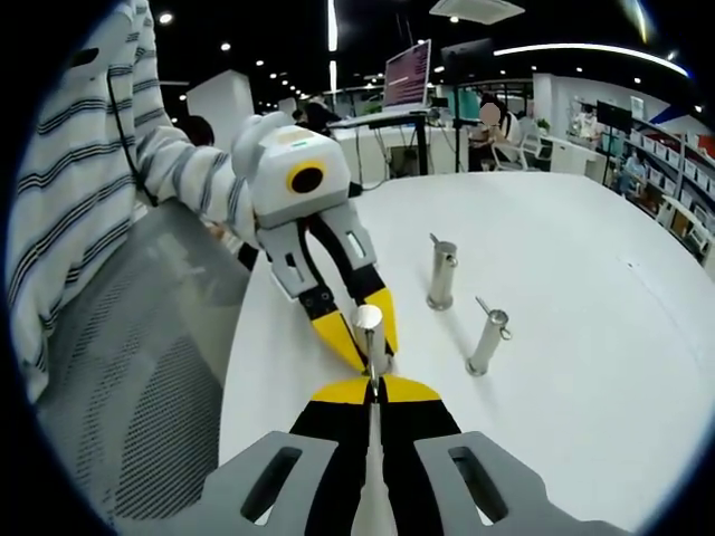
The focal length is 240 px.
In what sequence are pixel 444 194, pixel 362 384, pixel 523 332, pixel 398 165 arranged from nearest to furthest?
pixel 362 384 → pixel 523 332 → pixel 444 194 → pixel 398 165

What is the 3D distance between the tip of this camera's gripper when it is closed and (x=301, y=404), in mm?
77

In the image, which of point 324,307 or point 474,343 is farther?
point 474,343

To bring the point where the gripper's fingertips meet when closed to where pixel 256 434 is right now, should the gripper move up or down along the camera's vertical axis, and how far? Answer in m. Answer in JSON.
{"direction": "down", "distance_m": 0.062}

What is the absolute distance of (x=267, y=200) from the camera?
129 mm

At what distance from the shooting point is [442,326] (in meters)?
0.206

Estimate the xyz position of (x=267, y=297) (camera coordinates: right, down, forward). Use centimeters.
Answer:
(-12.1, 2.8, 26.7)

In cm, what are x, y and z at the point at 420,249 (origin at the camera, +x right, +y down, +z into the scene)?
(6.8, -3.2, 30.7)

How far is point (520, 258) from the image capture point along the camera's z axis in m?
0.267

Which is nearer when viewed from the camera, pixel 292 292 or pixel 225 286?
pixel 292 292

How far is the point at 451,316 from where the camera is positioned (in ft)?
0.699

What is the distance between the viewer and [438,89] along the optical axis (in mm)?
4074

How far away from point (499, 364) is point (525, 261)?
6.41 inches

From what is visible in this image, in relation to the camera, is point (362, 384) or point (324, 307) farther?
point (324, 307)

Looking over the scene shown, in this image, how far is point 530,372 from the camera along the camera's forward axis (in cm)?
15.1

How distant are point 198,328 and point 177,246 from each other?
10.5cm

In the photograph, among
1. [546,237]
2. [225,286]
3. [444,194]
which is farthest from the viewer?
[444,194]

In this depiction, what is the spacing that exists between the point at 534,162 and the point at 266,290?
3.650 m

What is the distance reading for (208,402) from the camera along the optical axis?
17.4 centimetres

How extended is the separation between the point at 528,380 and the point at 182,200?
0.411 meters

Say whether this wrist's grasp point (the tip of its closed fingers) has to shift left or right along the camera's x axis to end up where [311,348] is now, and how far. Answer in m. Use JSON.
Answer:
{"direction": "left", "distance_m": 0.056}

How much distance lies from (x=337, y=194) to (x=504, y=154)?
7.548 ft

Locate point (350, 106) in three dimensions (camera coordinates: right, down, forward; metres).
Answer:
(-0.409, -3.740, 4.367)

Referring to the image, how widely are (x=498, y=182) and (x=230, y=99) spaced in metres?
4.291

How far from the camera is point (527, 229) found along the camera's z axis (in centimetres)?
32.2

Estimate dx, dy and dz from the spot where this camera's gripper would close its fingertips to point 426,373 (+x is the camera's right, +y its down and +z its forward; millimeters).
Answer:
(41, 16, 46)

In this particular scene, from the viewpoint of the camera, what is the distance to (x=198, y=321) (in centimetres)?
21.8
